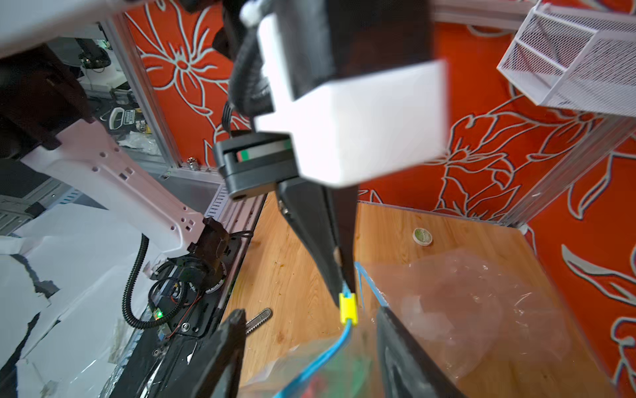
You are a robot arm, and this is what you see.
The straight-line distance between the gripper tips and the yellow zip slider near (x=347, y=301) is 4.5 centimeters.
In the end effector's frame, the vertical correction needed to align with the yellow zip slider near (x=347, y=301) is 2.5 centimeters down.
